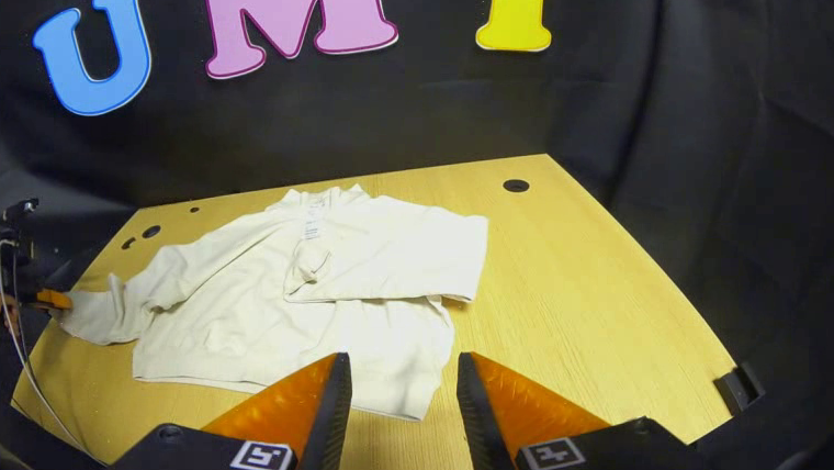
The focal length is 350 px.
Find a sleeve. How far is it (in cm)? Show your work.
Position in the image: (399, 249)
Endpoints: (296, 249), (485, 249)
Span in pixels = 485 - 296 = 189 px
Physical span ≈ 30.9 cm
Distance from the camera = focal length × physical span / span in pixels = 350 × 30.9 / 189 = 57.2 cm
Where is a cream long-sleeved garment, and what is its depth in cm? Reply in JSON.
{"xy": [322, 277], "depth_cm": 52.8}
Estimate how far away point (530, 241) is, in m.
0.551
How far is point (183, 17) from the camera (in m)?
0.469
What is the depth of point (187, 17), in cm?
47.1
